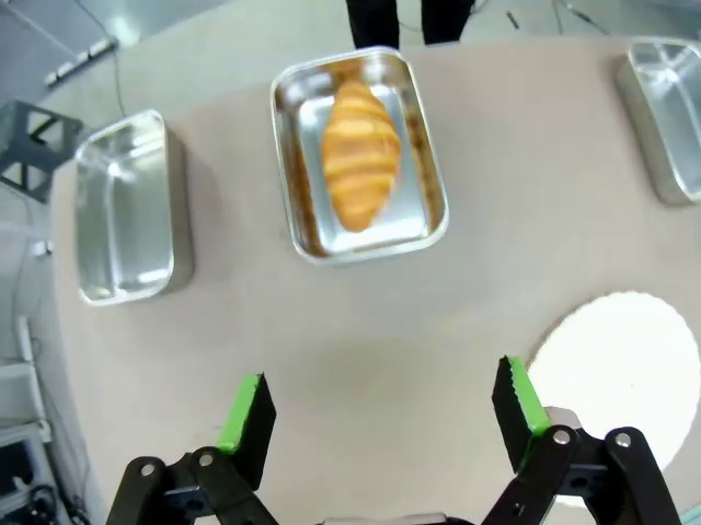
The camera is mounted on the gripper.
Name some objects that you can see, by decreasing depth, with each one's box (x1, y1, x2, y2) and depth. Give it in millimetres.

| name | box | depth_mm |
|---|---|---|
| white power strip | [44, 38, 118, 88] | 1513 |
| silver metal tray | [74, 110, 193, 305] | 400 |
| silver metal tray | [272, 48, 448, 264] | 360 |
| silver metal tray | [617, 40, 701, 206] | 330 |
| white round plate | [529, 292, 701, 469] | 317 |

